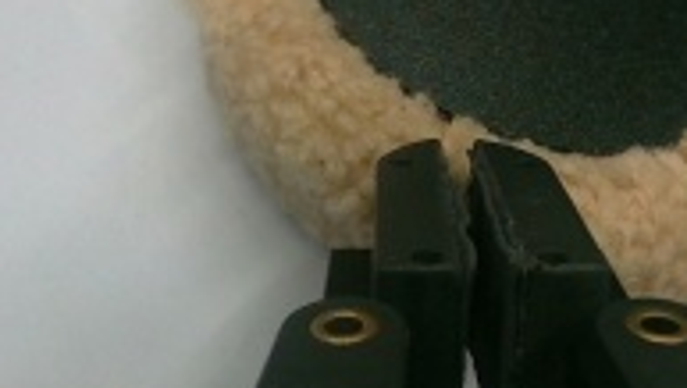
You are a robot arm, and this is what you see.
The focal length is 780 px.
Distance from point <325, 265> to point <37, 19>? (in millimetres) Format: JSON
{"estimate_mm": 82}
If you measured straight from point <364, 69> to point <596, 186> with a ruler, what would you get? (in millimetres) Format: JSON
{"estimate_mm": 42}
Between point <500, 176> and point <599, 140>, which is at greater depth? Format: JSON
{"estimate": "point <599, 140>"}
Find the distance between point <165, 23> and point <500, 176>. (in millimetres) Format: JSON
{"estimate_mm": 86}
